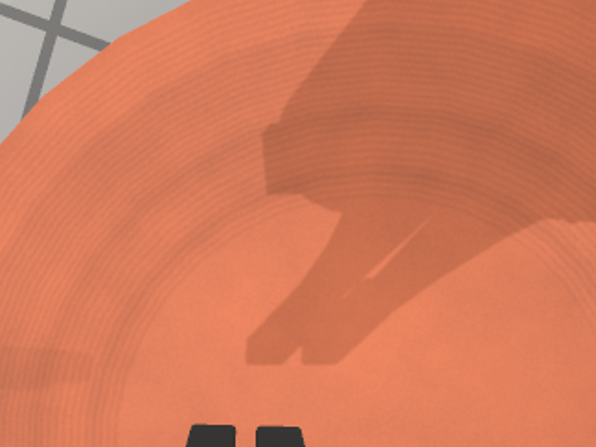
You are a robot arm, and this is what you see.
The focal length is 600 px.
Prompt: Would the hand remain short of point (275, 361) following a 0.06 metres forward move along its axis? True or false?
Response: False.

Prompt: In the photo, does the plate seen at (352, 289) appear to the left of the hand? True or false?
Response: False.

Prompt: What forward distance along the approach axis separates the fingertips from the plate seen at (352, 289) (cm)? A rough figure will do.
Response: 3 centimetres.

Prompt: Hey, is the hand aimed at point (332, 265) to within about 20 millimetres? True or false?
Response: False.

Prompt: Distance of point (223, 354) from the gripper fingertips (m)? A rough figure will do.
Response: 0.03 metres.

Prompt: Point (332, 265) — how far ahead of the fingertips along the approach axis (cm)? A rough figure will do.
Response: 3 centimetres.

